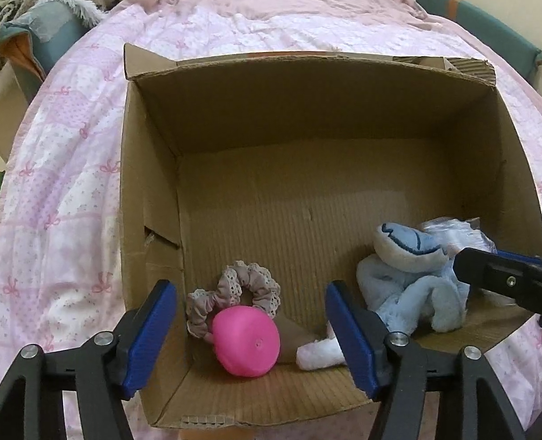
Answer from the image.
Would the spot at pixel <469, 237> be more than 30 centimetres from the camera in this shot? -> no
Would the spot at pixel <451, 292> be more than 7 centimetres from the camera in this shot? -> yes
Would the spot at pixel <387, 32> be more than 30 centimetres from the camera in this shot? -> yes
